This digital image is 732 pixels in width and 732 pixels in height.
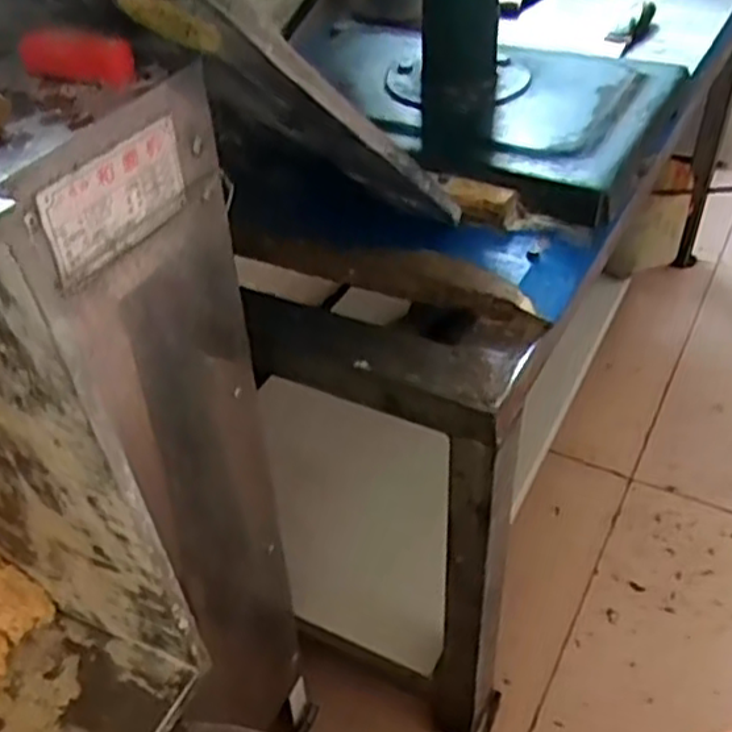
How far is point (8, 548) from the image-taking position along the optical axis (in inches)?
20.30

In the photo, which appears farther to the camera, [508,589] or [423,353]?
[508,589]

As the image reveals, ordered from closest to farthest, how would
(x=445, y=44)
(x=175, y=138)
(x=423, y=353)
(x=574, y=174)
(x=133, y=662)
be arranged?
(x=175, y=138)
(x=133, y=662)
(x=423, y=353)
(x=574, y=174)
(x=445, y=44)

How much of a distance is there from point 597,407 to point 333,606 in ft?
1.83

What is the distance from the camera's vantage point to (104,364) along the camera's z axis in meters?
0.44

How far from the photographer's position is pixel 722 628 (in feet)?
3.19

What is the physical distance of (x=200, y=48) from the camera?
43.2 centimetres

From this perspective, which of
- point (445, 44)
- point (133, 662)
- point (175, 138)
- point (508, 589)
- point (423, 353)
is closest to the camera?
point (175, 138)

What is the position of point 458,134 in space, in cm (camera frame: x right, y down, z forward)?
(8.4, -21.2, 75.7)

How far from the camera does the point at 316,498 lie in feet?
2.92

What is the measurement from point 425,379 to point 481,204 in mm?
195

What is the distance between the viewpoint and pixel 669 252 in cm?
128.9

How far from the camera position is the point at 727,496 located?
1117 millimetres

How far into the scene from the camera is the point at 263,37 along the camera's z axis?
1.273 feet

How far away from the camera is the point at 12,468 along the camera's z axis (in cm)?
44.4

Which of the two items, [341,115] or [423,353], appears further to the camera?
[423,353]

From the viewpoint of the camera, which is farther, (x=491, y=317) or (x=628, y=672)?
(x=628, y=672)

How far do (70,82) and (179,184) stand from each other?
2.99 inches

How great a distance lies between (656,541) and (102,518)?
82.1cm

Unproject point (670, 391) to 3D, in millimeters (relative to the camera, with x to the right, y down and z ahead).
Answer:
(461, 39, 1258)

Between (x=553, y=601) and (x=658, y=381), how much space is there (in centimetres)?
44.5

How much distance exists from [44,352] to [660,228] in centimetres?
104.7

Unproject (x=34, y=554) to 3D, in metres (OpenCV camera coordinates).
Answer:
(-0.210, 0.120, 0.507)
